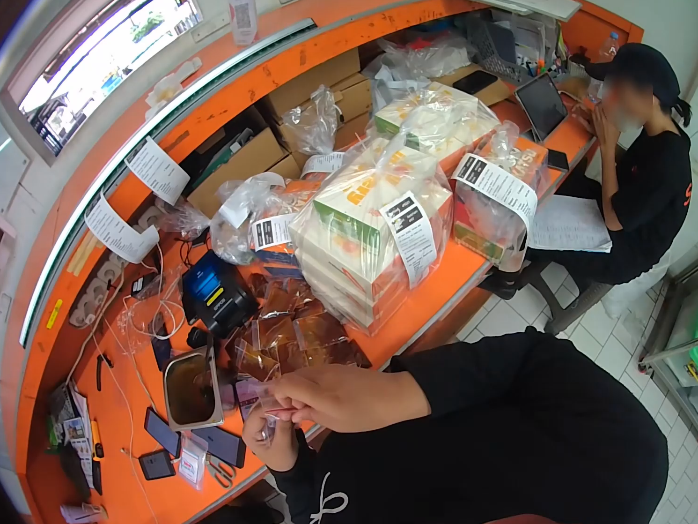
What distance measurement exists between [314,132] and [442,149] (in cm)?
30.4

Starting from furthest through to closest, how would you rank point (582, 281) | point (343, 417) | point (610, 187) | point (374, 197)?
point (582, 281) → point (610, 187) → point (374, 197) → point (343, 417)

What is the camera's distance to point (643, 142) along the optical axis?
0.40 metres

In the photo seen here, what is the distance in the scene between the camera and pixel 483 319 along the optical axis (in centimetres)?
120.9

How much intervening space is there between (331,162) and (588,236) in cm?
72.5

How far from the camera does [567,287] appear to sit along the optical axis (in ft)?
3.82

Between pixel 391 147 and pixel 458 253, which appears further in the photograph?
pixel 458 253

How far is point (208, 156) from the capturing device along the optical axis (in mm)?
565

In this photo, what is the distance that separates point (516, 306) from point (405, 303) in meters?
0.97

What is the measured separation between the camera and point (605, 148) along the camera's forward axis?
499mm

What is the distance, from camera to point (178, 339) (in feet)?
2.10

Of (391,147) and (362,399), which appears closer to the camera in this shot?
(362,399)

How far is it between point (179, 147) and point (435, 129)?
16.37 inches

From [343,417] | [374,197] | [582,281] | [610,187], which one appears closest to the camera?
[343,417]

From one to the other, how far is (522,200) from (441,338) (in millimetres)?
862

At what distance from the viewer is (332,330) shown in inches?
21.51

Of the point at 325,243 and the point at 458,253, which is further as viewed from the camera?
the point at 458,253

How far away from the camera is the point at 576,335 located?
41.01 inches

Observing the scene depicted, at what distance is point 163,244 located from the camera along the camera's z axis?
794 millimetres

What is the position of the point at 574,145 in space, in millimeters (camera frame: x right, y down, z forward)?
(647, -360, 603)

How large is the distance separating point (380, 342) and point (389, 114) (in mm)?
426

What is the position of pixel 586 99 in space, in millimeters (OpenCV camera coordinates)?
(855, -640, 669)

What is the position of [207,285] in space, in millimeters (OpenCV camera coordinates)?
(-320, 49, 591)
